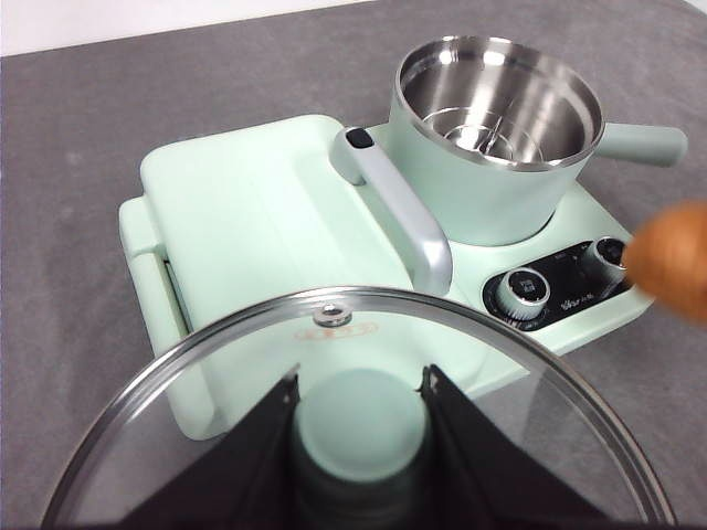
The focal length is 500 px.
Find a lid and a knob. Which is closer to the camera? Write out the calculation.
Lid: pixel (320, 334), depth ≈ 18.4 cm
Knob: pixel (524, 287), depth ≈ 35.3 cm
Compare the depths: 18.4 < 35.3
Closer to the camera: lid
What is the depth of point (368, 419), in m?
0.10
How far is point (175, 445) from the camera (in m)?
0.16
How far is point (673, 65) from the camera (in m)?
0.72
